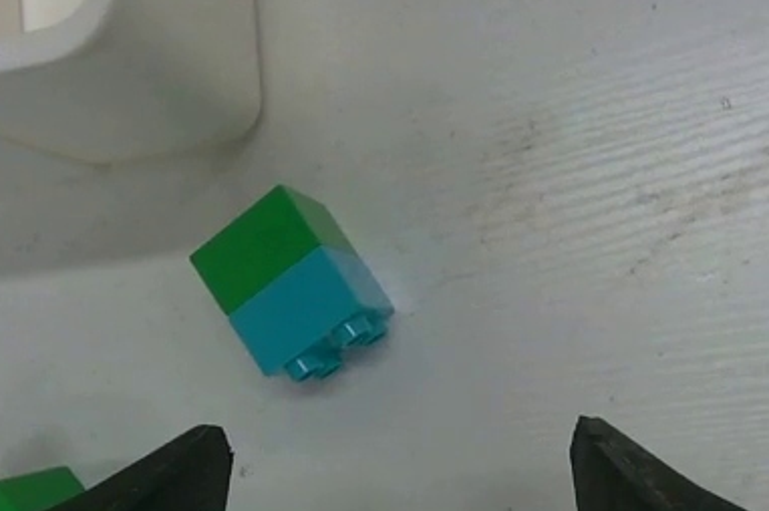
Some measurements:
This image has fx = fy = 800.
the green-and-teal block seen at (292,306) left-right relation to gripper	Left
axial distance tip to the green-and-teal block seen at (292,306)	54 millimetres
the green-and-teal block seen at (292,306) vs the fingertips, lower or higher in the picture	Higher
